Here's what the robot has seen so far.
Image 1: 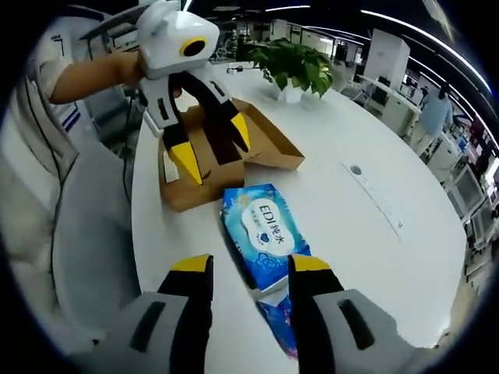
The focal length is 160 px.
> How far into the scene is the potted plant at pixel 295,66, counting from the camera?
491 mm.
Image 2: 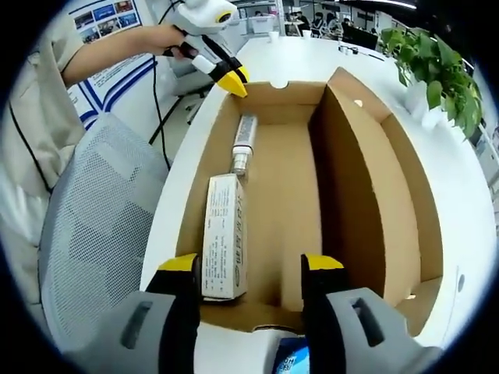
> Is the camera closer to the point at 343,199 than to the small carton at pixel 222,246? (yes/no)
No.
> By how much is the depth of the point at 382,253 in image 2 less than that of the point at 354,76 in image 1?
3427 mm.
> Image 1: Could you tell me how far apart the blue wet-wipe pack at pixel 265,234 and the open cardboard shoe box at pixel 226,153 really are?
209 mm.
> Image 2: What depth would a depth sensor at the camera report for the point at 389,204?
108 mm.
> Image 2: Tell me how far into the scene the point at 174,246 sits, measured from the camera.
200 mm.
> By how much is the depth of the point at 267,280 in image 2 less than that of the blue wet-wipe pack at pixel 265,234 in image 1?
89 mm.
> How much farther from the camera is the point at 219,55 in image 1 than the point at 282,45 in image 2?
3606 mm.
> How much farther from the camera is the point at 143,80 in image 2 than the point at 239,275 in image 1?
972 mm.
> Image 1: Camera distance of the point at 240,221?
265 mm.
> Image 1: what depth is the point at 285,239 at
250 mm.
